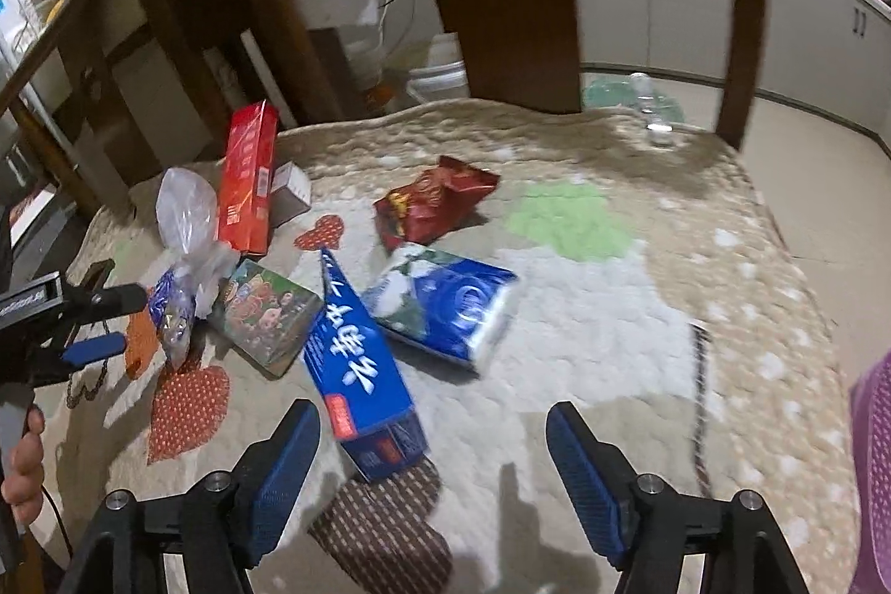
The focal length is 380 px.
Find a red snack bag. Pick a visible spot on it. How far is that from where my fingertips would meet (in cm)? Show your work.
Where the fingertips would meet: pixel (434, 409), depth ≈ 12.9 cm
Red snack bag: pixel (433, 200), depth ≈ 23.8 cm
Ahead = object depth − fingertip depth = 23.8 − 12.9 = 10.9 cm
Right of the fingertips ≈ 0.0 cm
Down from the fingertips ≈ -10.4 cm
Distance = √(ahead² + right² + down²) = √(10.9² + 0.0² + (-10.4)²) = 15.1 cm
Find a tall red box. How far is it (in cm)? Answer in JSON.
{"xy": [248, 182], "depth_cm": 26.8}
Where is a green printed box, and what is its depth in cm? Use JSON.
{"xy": [267, 311], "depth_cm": 22.6}
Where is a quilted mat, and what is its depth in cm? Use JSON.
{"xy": [594, 311], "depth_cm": 19.7}
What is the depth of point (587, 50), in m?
1.13
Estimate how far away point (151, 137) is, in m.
0.32
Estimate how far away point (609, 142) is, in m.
0.27
